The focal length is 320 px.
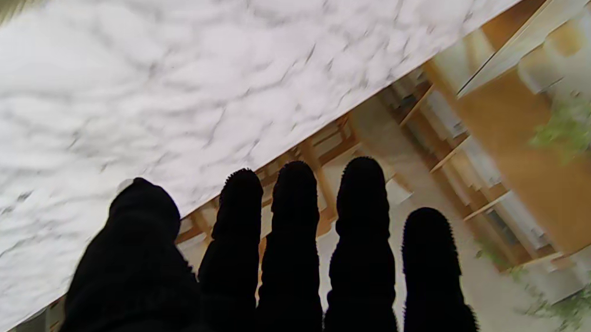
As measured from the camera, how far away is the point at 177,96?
0.247 metres

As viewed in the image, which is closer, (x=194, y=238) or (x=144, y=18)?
(x=144, y=18)

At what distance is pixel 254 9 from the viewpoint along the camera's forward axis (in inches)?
8.21

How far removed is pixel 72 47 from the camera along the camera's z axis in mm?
168

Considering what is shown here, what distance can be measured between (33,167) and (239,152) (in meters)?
0.212

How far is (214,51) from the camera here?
0.225 metres

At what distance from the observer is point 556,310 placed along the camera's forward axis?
1.762 feet

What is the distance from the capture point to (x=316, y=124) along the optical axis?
0.453m

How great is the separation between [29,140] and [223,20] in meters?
0.152

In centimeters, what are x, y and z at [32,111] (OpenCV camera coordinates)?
(-15.9, -3.3, 19.1)

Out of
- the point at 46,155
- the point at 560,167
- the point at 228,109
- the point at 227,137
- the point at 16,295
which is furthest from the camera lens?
the point at 560,167

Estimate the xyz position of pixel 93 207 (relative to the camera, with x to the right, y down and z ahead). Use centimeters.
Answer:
(-22.2, 4.5, 34.4)

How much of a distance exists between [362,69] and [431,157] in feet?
1.216

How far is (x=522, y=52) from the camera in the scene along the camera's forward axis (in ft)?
2.215

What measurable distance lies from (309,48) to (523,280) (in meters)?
0.569

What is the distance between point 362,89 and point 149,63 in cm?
28.0

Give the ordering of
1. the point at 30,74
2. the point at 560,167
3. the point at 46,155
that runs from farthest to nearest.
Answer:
the point at 560,167 > the point at 46,155 > the point at 30,74

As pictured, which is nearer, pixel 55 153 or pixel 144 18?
pixel 144 18

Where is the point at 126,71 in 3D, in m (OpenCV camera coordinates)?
(-0.106, -0.058, 0.201)

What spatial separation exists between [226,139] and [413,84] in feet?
1.625

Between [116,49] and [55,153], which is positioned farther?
[55,153]

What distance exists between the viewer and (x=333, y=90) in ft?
1.247

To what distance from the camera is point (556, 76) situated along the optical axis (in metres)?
0.663
